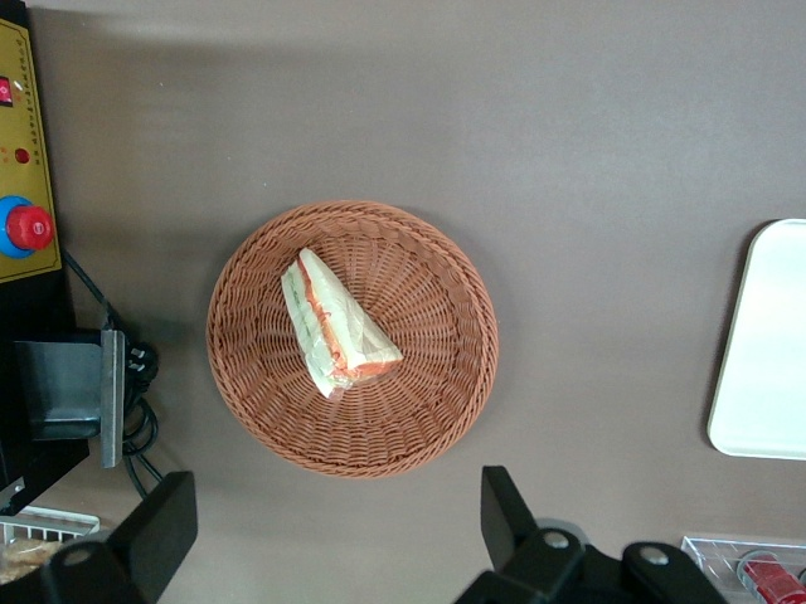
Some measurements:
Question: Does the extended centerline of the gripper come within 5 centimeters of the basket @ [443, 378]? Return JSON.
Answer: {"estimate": false}

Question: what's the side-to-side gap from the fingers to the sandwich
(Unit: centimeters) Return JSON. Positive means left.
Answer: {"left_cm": 4.9}

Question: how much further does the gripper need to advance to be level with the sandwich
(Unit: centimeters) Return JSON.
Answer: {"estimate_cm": 27.1}

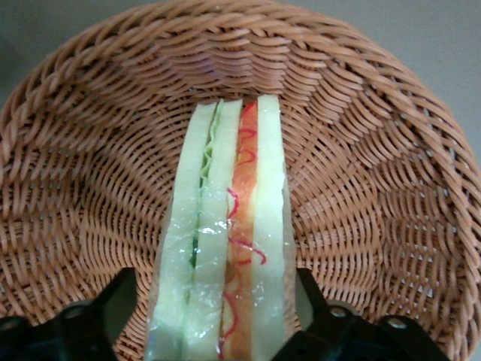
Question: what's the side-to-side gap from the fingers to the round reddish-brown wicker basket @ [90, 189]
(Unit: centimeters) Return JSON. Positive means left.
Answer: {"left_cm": 9.4}

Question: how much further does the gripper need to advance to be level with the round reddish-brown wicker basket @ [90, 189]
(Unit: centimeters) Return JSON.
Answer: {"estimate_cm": 4.8}

